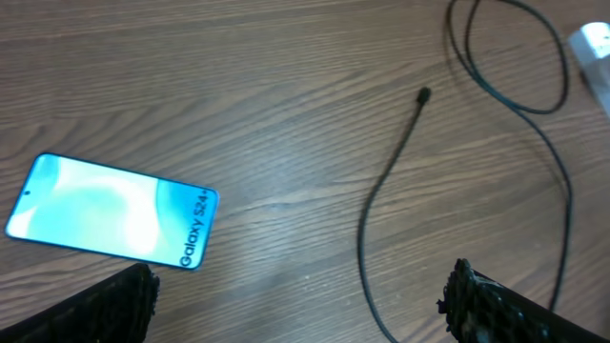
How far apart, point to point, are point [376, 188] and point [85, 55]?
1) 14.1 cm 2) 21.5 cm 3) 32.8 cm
3)
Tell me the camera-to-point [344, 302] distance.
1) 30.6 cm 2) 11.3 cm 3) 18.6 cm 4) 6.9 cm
1)
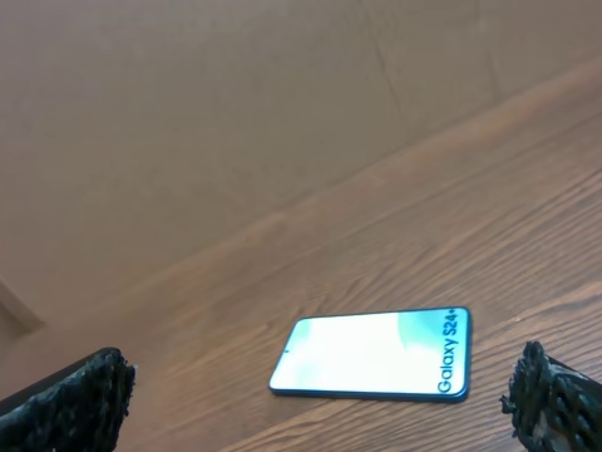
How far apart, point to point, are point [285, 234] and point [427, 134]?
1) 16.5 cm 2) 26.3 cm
2)
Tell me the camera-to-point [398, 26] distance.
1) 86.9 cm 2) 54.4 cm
2)
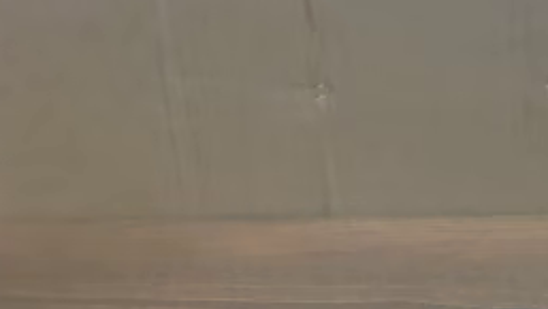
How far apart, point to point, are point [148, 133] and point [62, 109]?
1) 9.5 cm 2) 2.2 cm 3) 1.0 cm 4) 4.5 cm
1)
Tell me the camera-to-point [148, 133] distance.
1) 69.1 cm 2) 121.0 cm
1)
